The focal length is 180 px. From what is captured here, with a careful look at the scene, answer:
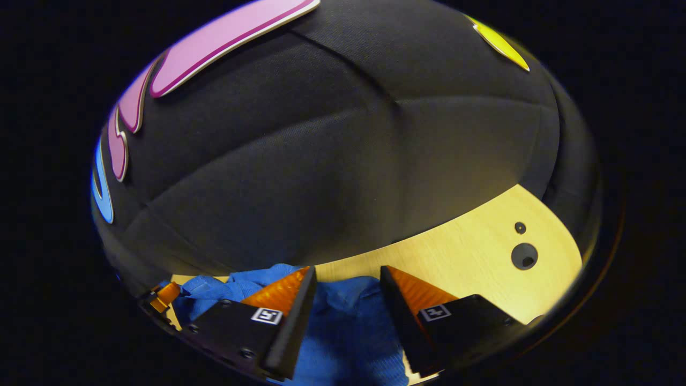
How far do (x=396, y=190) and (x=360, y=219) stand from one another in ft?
0.186

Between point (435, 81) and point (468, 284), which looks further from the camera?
point (468, 284)

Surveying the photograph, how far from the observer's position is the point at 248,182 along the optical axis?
0.433ft

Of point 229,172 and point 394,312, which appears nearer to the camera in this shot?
point 394,312

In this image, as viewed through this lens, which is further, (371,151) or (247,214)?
(247,214)

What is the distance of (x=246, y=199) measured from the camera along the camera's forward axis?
144 millimetres

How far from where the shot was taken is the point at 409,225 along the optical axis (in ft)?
0.751

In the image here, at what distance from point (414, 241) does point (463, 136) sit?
0.619ft

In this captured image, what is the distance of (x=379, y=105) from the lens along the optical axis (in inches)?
4.20

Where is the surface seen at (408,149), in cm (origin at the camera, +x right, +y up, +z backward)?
(5.6, 4.8, -13.9)

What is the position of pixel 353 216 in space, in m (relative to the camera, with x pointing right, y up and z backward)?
(0.011, -0.024, -0.190)

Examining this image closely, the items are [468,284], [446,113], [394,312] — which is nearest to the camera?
[394,312]

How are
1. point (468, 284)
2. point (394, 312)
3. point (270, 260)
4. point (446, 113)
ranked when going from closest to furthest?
point (394, 312) → point (446, 113) → point (468, 284) → point (270, 260)

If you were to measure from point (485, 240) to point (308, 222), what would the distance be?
265 mm

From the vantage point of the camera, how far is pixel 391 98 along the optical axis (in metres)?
0.104

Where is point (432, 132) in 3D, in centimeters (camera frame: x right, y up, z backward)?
(7.9, 6.7, -12.9)

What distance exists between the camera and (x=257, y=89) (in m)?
0.081

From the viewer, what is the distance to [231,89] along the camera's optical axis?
74 millimetres

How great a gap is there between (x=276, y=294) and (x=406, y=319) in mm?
81

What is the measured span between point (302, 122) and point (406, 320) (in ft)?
0.501

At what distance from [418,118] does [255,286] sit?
0.347 metres

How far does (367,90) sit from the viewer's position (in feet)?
0.318

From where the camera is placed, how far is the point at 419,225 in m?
0.236
